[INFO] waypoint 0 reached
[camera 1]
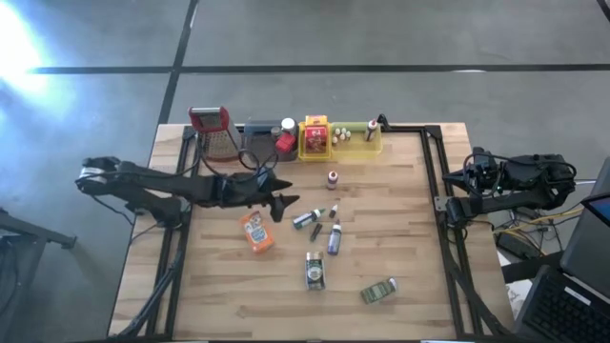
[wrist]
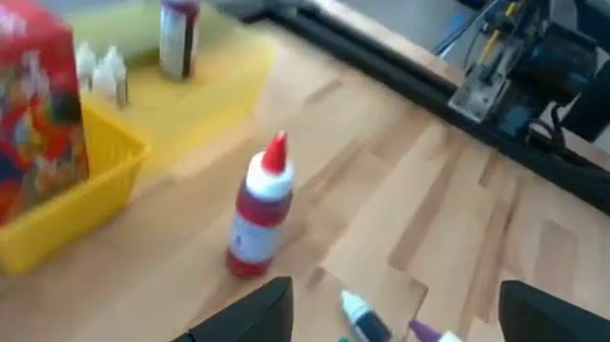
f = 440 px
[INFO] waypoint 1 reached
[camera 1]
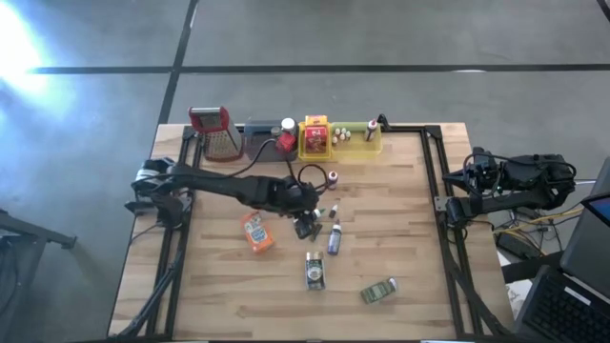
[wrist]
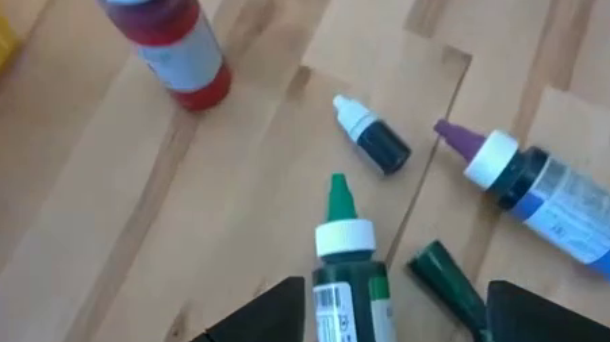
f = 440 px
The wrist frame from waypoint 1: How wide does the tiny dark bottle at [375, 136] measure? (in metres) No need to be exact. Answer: 0.02 m
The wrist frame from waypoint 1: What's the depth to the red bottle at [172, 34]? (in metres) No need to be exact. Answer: 0.17 m
